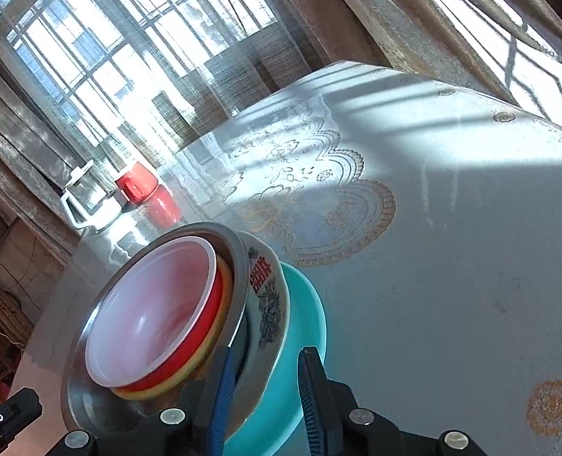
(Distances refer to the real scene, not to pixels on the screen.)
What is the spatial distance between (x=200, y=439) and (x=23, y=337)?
228.5 cm

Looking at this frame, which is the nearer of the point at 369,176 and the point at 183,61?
the point at 369,176

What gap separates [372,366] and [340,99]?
19.48 inches

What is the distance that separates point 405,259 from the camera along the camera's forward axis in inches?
8.39

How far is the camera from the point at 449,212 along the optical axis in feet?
0.732

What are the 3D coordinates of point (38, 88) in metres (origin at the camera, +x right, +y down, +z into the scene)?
(-0.982, -0.631, 0.954)

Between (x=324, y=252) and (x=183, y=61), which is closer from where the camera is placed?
(x=324, y=252)

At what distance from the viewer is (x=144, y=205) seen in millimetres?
697

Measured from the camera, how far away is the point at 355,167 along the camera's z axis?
339 millimetres

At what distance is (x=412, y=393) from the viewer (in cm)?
14.2

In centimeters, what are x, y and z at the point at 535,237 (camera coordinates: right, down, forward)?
(17.2, -0.1, 16.5)

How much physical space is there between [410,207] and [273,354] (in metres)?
0.169

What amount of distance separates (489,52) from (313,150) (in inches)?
31.61

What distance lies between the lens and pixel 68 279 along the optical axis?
656mm

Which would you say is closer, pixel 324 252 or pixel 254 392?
pixel 254 392

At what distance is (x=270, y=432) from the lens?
13.8cm

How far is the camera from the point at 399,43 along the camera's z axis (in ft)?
2.487
